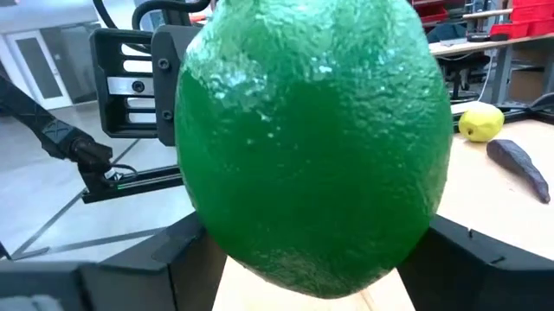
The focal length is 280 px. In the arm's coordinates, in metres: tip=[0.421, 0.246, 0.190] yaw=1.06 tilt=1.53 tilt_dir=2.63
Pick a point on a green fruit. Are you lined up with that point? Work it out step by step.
Green fruit: at (314, 117)
Where the gripper would land if lowered vertically: below the picture
Offset right in the picture ≈ 0.005 m
Offset up in the picture ≈ -0.038 m, ignoring height (the point only appears above the landing spot because of the viewpoint)
Picture right, in the arm's axes = (cos(yaw), sin(yaw)) = (cos(1.06), sin(1.06)) = (0.489, 0.872)
Picture up, in the arm's axes = (-sin(yaw), cos(yaw)) = (-0.872, 0.489)
Move = offset right × picture right + offset up × picture up = 0.005 × (0.489, 0.872) + (-0.038) × (-0.872, 0.489) = (0.036, -0.014) m
New position = tip + move = (0.421, 0.246) + (0.036, -0.014) = (0.457, 0.232) m
Length of the move = √(0.036² + (-0.014)²) = 0.039 m
Lined up (within 0.02 m)? 0.039 ≥ 0.02, so no
